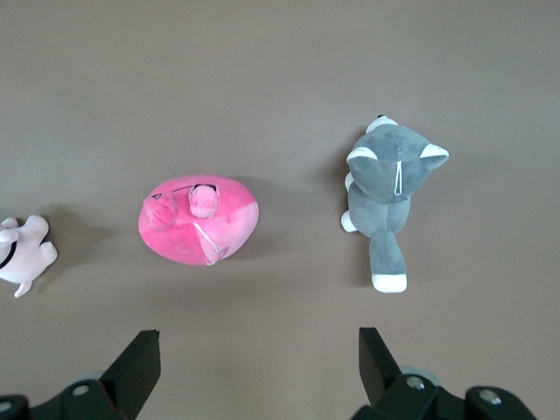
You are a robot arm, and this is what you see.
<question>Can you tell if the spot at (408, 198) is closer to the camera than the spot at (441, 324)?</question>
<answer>yes</answer>
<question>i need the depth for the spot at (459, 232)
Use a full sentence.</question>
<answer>In camera coordinates, the spot at (459, 232) has a depth of 0.621 metres.</answer>
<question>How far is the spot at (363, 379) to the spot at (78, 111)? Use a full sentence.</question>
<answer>A string stretched from the spot at (363, 379) to the spot at (78, 111) would measure 0.673 metres.</answer>
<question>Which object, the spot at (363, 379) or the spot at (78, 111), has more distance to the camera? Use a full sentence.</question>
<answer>Looking at the spot at (363, 379) and the spot at (78, 111), the one further back is the spot at (78, 111).</answer>
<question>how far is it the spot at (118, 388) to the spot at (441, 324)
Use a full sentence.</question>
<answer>A string stretched from the spot at (118, 388) to the spot at (441, 324) would measure 0.652 metres.</answer>
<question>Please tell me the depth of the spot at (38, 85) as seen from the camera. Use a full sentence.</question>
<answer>In camera coordinates, the spot at (38, 85) has a depth of 0.613 metres.</answer>
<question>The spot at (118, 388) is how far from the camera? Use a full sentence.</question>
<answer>The picture puts the spot at (118, 388) at a depth of 0.114 metres.</answer>
